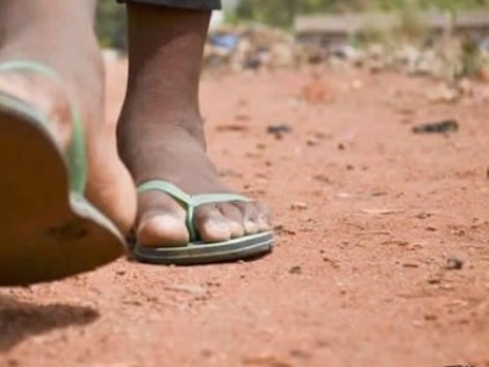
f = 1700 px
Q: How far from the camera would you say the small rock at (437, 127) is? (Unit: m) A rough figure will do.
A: 2.08 m.
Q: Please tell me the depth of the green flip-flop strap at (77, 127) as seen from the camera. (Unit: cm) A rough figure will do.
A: 81 cm.
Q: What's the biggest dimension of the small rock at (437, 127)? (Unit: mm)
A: 56 mm.
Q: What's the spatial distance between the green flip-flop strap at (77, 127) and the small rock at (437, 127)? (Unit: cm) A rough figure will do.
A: 133 cm.
